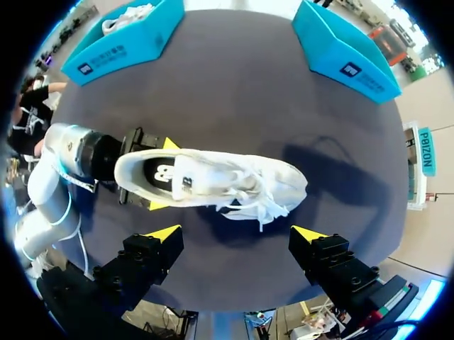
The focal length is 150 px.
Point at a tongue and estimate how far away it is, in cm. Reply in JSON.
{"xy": [196, 177], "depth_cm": 16.5}
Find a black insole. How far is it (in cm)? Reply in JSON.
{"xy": [158, 169], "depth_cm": 21.4}
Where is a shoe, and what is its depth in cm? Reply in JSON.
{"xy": [248, 187], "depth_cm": 18.8}
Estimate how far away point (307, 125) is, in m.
0.29
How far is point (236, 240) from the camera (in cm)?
26.6
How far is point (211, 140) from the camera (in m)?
0.27
